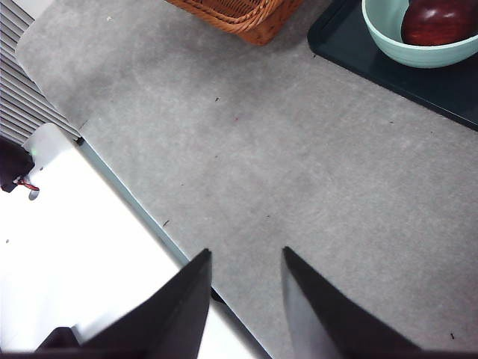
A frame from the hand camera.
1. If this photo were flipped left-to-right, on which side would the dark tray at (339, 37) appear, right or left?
left
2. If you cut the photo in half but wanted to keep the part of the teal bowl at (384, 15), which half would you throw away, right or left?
left
